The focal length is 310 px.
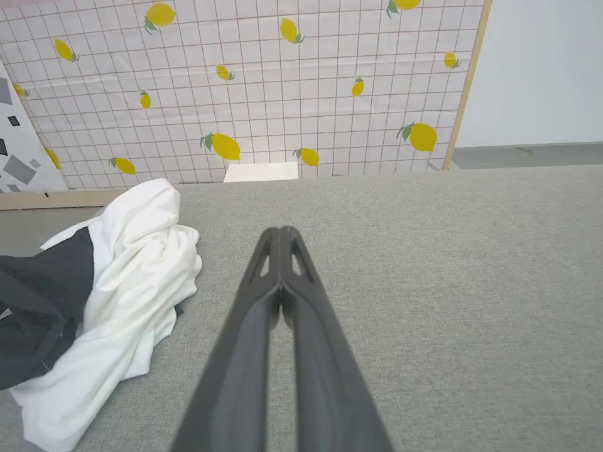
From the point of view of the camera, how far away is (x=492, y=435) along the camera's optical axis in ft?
0.629

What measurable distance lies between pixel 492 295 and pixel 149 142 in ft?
3.003

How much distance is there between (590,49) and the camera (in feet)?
3.146

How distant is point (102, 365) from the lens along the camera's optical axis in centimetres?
18.9

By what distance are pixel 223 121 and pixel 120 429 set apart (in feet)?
2.616

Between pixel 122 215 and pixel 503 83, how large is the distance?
1.195 m

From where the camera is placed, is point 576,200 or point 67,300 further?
point 576,200

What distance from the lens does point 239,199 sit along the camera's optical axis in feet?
1.309

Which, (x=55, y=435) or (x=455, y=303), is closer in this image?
(x=55, y=435)

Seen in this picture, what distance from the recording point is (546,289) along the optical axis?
0.887 ft

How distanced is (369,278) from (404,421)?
11.3 cm

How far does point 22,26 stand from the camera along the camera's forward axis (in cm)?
64.8

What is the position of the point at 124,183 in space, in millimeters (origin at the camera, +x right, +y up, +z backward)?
(-584, 141, -946)

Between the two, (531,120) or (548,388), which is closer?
(548,388)

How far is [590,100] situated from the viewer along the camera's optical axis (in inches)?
41.80

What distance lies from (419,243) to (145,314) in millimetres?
257

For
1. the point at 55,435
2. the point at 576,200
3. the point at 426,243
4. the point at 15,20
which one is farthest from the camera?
the point at 15,20

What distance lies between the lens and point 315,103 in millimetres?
836

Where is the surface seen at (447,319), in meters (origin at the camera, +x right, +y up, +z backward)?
(0.112, -0.072, -0.250)

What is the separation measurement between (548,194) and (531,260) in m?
0.150

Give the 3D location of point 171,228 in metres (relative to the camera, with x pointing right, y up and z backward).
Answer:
(-0.117, -0.002, -0.265)

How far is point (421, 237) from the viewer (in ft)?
1.070

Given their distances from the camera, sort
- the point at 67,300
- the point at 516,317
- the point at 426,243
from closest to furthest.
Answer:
the point at 67,300
the point at 516,317
the point at 426,243
